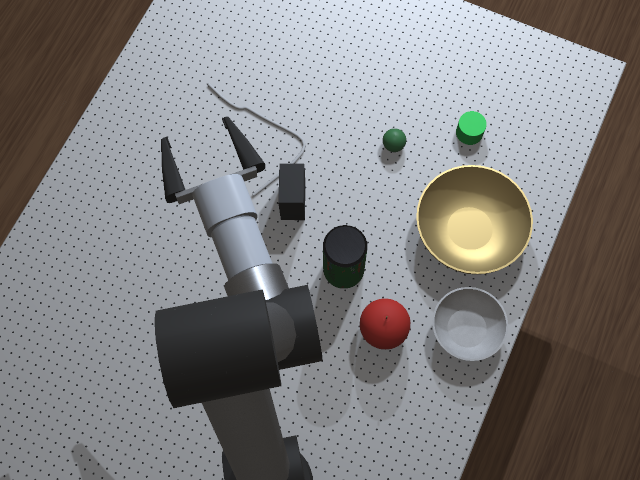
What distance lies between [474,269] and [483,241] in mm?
60

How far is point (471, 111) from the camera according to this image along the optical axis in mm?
1435

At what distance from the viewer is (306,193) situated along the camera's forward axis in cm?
142.6

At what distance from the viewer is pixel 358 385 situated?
52.02 inches

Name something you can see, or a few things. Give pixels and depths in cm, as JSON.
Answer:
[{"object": "ball", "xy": [394, 140], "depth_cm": 141.5}, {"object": "bowl", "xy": [470, 323], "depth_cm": 134.7}]

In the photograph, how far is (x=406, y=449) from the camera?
1.289 m

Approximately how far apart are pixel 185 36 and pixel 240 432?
0.872 m

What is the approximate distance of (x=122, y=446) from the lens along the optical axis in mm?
1294

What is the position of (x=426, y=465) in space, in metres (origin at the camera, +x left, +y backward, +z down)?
(-0.159, -1.281, 0.336)

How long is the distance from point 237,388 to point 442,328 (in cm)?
63.8

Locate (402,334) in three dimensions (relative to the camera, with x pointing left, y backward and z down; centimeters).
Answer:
(-12.3, -128.8, 14.1)

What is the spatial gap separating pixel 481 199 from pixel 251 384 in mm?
758

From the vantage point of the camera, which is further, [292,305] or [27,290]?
[27,290]

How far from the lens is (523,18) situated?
7.872ft

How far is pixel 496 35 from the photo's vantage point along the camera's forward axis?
59.91 inches

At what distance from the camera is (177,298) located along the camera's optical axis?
1.369 m

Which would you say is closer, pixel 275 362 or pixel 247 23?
pixel 275 362

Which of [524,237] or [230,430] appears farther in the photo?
[524,237]
